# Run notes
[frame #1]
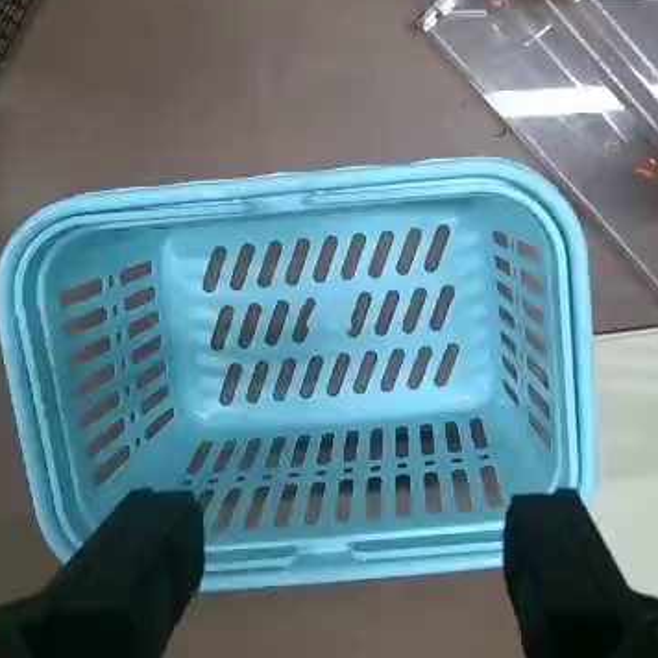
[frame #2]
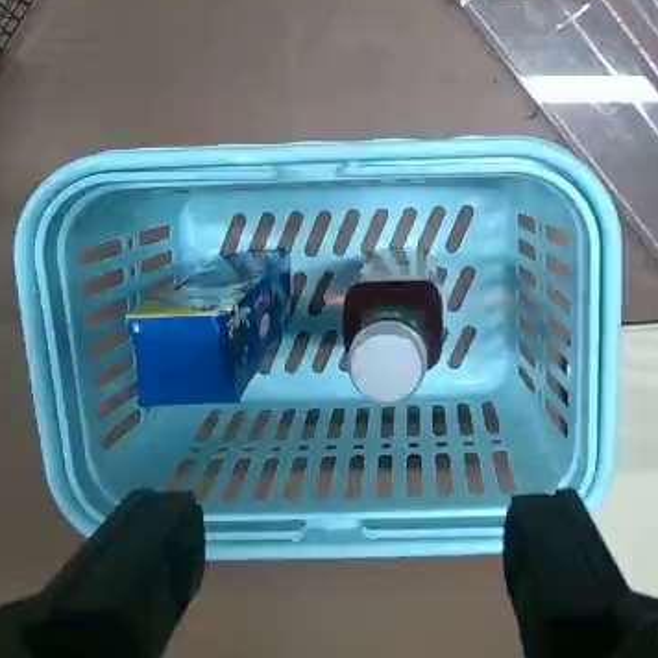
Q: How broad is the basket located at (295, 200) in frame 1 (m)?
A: 0.321 m
